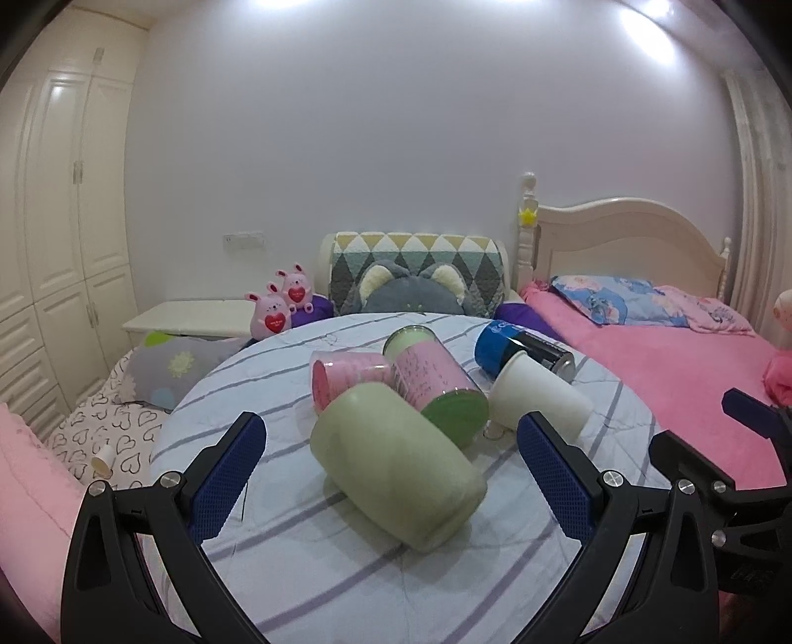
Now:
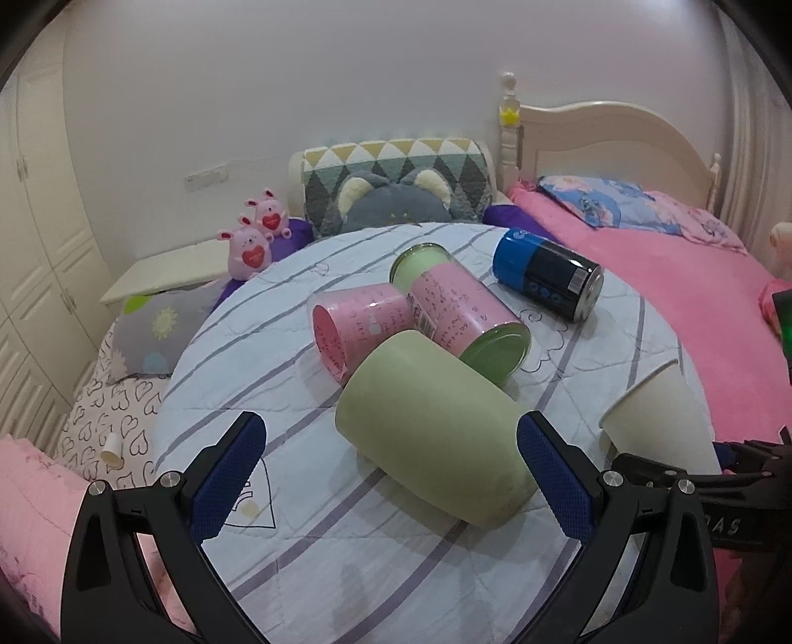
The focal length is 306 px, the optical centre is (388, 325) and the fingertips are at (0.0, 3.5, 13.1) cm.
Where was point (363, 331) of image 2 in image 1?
[349, 385]
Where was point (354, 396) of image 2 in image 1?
[325, 425]
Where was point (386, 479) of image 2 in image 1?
[345, 501]
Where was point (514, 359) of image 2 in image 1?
[476, 426]
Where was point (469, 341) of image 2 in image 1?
[430, 399]
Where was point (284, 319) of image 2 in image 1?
[290, 373]
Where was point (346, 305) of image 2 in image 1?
[339, 364]
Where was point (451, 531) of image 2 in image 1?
[389, 552]
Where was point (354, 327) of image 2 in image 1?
[342, 381]
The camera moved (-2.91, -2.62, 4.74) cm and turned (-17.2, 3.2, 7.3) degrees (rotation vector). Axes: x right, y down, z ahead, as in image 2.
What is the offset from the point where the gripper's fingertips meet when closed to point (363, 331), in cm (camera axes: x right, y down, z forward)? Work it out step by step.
Match in image 1: (349, 385)
Lens distortion: small
Without the rotation = (349, 385) rotated by (17.2, -3.2, -7.3) degrees = (334, 298)
Parallax in y = 298 - 331 = -33 px
Pixels from centre = 298 - 325 = -27 px
Depth = (focal length × move down - pixels from centre × move ahead) / parallax = (306 × (-2.62) - (-27) × 4.74) / (-33) = (-801.72 - (-127.98)) / (-33) = -673.74 / (-33) = 20.4 cm
Right of the camera = (x - centre x) × depth / focal length = (363 - 388) × 20.4 / 306 = -1.7 cm
Down from the camera = (y - centre y) × depth / focal length = (331 - 325) × 20.4 / 306 = 0.4 cm
From the fingertips = (right, down, depth) - fingertips = (-1.7, 0.4, 20.4) - (0.0, 3.5, 13.1) = (-1.7, -3.1, 7.3) cm
Between the fingers? no
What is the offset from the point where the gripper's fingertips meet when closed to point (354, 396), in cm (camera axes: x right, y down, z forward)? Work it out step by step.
Match in image 1: (325, 425)
Lens distortion: small
Without the rotation = (325, 425) rotated by (17.2, -3.2, -7.3) degrees = (318, 338)
Parallax in y = 338 - 396 = -58 px
Pixels from centre = 338 - 325 = 13 px
Depth = (focal length × move down - pixels from centre × move ahead) / parallax = (306 × (-2.62) - 13 × 4.74) / (-58) = (-801.72 - 61.62) / (-58) = -863.34 / (-58) = 14.9 cm
Right of the camera = (x - centre x) × depth / focal length = (354 - 388) × 14.9 / 306 = -1.7 cm
Down from the camera = (y - centre y) × depth / focal length = (396 - 325) × 14.9 / 306 = 3.5 cm
From the fingertips = (right, down, depth) - fingertips = (-1.7, 3.5, 14.9) - (0.0, 3.5, 13.1) = (-1.7, 0.0, 1.8) cm
Between the fingers? no
